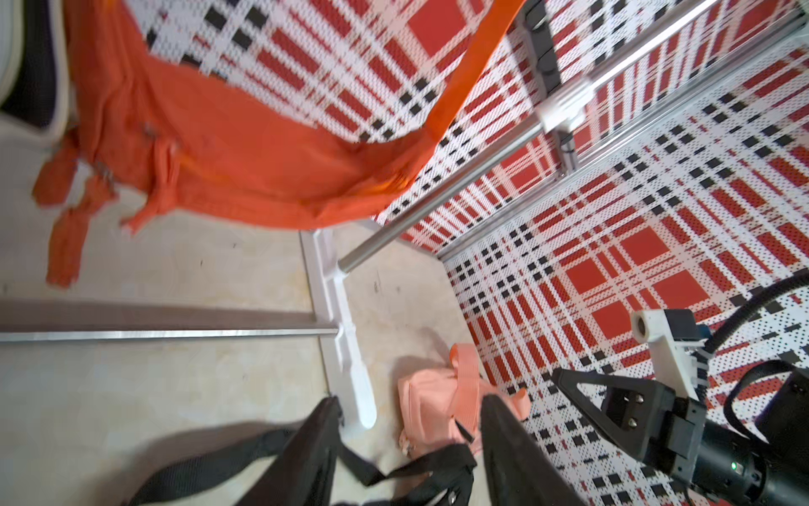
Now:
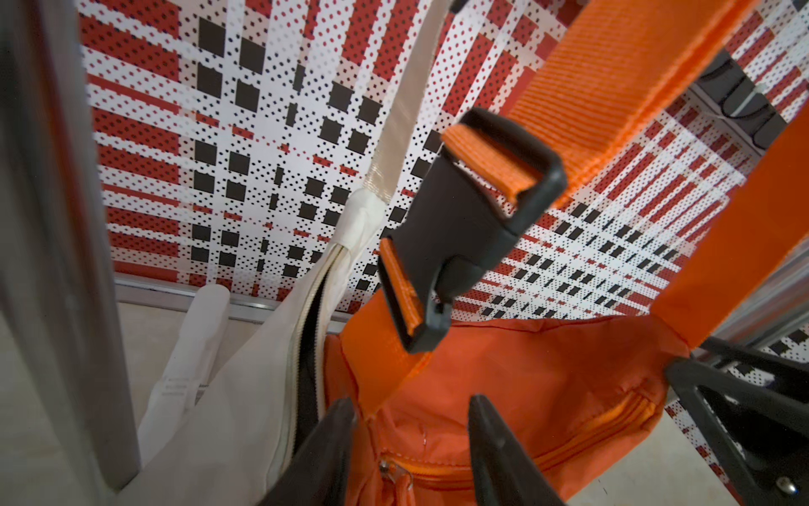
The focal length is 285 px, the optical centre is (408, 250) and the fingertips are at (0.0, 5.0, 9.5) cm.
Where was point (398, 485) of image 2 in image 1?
[158, 140]
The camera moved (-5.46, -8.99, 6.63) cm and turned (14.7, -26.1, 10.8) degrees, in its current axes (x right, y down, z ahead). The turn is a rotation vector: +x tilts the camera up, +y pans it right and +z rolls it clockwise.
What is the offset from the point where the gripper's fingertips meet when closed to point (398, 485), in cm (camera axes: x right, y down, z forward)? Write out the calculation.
In image 1: (158, 140)
Lens distortion: small, but non-square pixels can throw off triangulation
Depth ≈ 14.2 cm
Right of the camera ≈ -0.5 cm
Down from the camera ≈ 11.0 cm
From the fingertips = (right, down, depth) − fingertips = (-0.5, 11.0, 14.2) − (0.0, 5.0, 9.5) = (-0.5, 6.0, 4.7) cm
Would the fingertips close on that exact spot? no
